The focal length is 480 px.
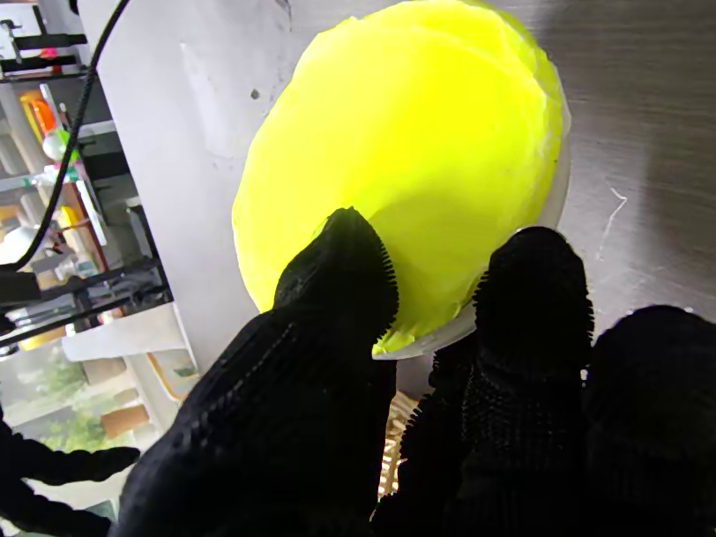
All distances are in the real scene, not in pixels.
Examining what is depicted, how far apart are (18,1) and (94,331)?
1944 mm

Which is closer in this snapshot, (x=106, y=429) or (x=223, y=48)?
(x=223, y=48)

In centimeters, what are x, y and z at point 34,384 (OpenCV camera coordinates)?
(-62.9, 22.8, 98.1)

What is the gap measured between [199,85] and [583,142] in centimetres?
36.2

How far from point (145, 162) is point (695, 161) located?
2.380 feet

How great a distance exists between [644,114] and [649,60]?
14 mm

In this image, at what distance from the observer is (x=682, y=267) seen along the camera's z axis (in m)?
0.132

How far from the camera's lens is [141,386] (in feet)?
3.222

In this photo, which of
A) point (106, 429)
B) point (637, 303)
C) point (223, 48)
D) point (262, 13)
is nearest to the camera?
point (637, 303)

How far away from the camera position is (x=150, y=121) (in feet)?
1.982

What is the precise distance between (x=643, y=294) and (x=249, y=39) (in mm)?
281

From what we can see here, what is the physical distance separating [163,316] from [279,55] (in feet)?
3.097

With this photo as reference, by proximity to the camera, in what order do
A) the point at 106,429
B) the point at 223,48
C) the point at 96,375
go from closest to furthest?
the point at 223,48 → the point at 106,429 → the point at 96,375

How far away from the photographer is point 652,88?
0.127 m

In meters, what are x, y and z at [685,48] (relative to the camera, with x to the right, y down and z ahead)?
(0.082, -0.055, 0.117)

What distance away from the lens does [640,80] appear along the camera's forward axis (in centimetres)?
12.8

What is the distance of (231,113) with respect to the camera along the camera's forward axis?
0.387 meters

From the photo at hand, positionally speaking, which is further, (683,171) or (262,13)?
(262,13)

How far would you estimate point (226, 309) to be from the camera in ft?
2.014

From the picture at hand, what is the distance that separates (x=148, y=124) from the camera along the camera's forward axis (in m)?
0.620

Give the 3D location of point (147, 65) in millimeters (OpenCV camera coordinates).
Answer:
(-217, -210, 536)

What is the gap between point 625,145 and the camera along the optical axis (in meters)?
0.137
